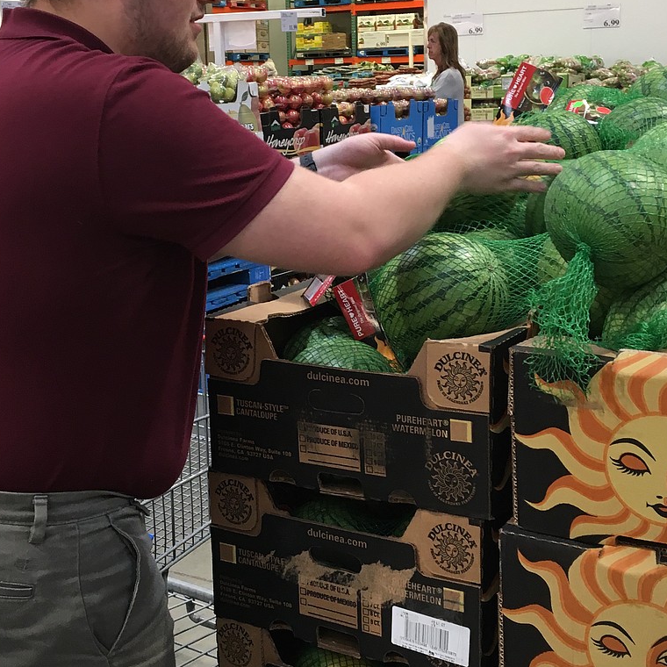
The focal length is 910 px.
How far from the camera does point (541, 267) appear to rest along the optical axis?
145 centimetres

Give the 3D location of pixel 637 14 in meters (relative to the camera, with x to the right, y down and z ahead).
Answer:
(2.52, -2.65, 7.59)

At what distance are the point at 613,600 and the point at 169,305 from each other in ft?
2.25

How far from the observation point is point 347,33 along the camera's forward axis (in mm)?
10515

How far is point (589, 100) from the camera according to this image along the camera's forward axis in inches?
80.8

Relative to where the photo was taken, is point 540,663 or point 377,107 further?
point 377,107

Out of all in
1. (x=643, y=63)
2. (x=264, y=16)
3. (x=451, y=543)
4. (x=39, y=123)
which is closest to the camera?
(x=39, y=123)

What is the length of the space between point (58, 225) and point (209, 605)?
1643 mm

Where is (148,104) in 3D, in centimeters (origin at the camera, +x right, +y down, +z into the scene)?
(-22, -27, 106)

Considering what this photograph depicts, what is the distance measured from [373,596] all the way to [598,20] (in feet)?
24.2

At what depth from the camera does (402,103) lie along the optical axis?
18.9 ft

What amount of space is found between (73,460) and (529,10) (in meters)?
7.70

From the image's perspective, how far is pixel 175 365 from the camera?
1287 millimetres

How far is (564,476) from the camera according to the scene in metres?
1.19

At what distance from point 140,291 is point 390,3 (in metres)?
9.37

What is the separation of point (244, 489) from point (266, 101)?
3.78 meters

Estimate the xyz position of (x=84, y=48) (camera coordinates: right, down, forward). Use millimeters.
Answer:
(-329, -376, 1175)

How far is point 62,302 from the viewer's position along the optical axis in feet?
3.79

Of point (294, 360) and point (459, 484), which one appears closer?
point (459, 484)

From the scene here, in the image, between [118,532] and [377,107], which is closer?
[118,532]

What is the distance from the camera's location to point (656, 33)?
7.57 metres

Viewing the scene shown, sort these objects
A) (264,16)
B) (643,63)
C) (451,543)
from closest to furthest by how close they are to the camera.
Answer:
(451,543) < (264,16) < (643,63)

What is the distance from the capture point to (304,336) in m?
1.53
